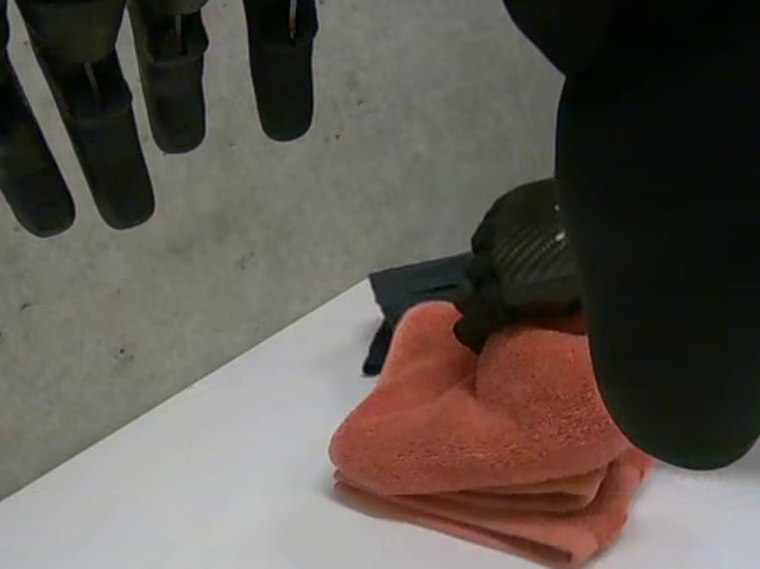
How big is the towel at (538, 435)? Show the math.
True size ≈ 17.2 cm
Opposite edges: (377, 386), (648, 468)
Size in pixels = √((648 - 377)² + (468 - 386)²) = 283 px
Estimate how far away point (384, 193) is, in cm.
102.3
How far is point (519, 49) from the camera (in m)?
1.24
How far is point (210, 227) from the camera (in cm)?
81.7
